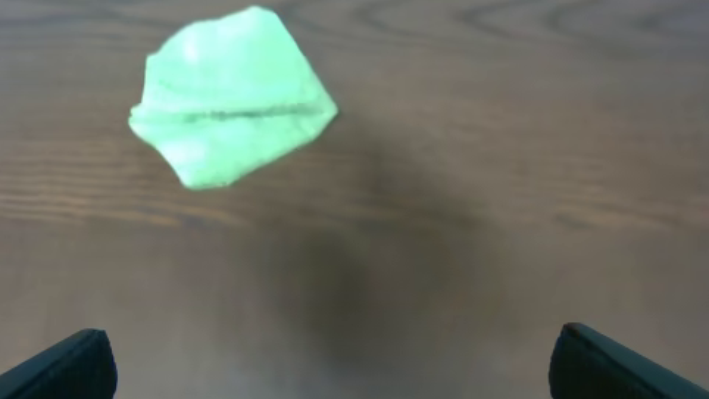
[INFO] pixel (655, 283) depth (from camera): 0.382 meters.
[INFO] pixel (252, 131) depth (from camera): 0.398 meters.
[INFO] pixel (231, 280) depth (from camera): 0.356 meters.
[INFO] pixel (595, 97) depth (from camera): 0.471 meters.
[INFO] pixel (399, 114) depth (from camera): 0.445 meters.
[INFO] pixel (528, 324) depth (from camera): 0.359 meters.
